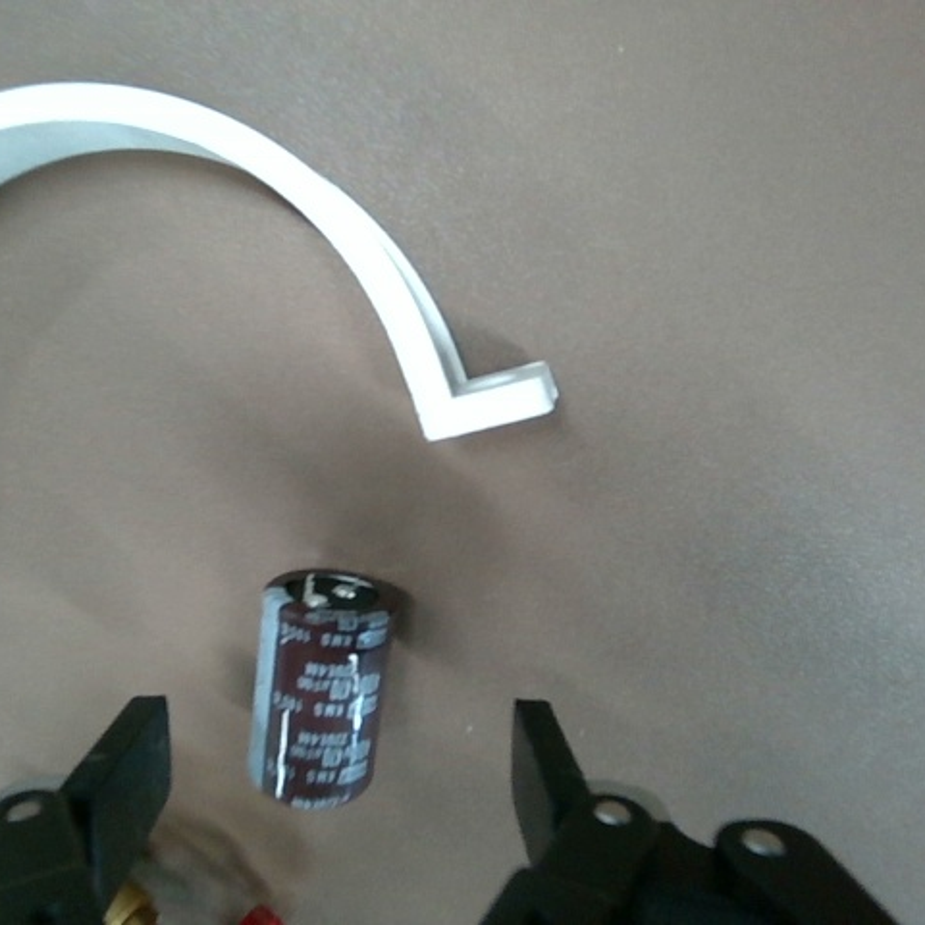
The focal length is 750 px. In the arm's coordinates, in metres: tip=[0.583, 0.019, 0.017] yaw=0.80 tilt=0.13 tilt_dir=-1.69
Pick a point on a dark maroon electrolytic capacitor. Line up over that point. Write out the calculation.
Dark maroon electrolytic capacitor: at (328, 687)
Where the gripper would land: (338, 753)
Error right in the picture ≈ -0.002 m
Error up in the picture ≈ 0.016 m
Picture right, in the arm's axes = (cos(yaw), sin(yaw)) = (cos(0.80), sin(0.80)) = (0.697, 0.717)
Picture up, in the arm's axes = (-sin(yaw), cos(yaw)) = (-0.717, 0.697)
Move = error right × picture right + error up × picture up = -0.002 × (0.697, 0.717) + 0.016 × (-0.717, 0.697) = (-0.013, 0.010) m
Goal = tip + move = (0.583, 0.019) + (-0.013, 0.010) = (0.570, 0.029) m
Distance to move = √((-0.013)² + 0.010²) = 0.016 m
Lined up already (within 0.02 m)? 0.016 < 0.02, so yes
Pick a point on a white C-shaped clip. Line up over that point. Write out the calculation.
White C-shaped clip: at (78, 120)
Where the gripper would land: (338, 753)
Error right in the picture ≈ -0.052 m
Error up in the picture ≈ 0.136 m
Picture right, in the arm's axes = (cos(yaw), sin(yaw)) = (cos(0.80), sin(0.80)) = (0.697, 0.717)
Picture up, in the arm's axes = (-sin(yaw), cos(yaw)) = (-0.717, 0.697)
Move = error right × picture right + error up × picture up = -0.052 × (0.697, 0.717) + 0.136 × (-0.717, 0.697) = (-0.134, 0.058) m
Goal = tip + move = (0.583, 0.019) + (-0.134, 0.058) = (0.449, 0.077) m
Distance to move = √((-0.134)² + 0.058²) = 0.146 m
Lined up already (within 0.02 m)? 0.146 ≥ 0.02, so no
